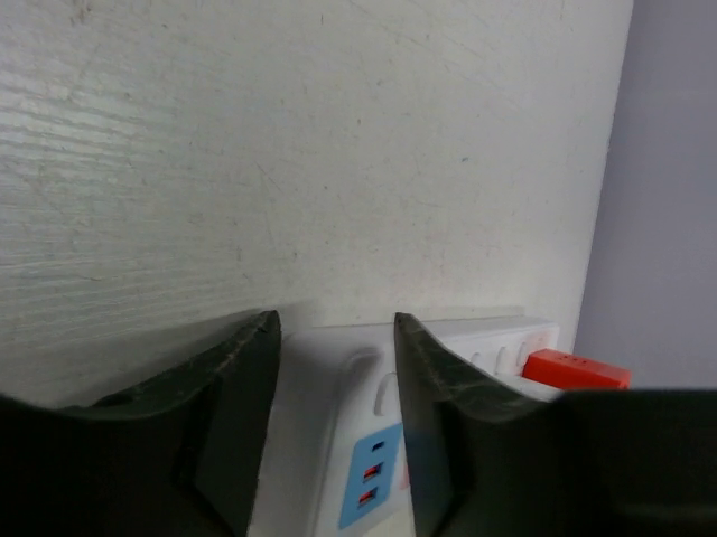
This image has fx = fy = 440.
how far ahead of the gripper tips is the red adapter at column 553, row 368 along its axis
2.4 inches
Looking at the image, how far left or right of the fingertips is the red adapter at column 553, row 368?
right by 5.8 inches
how far r the fingers from the white adapter at column 332, row 474
2.0 inches
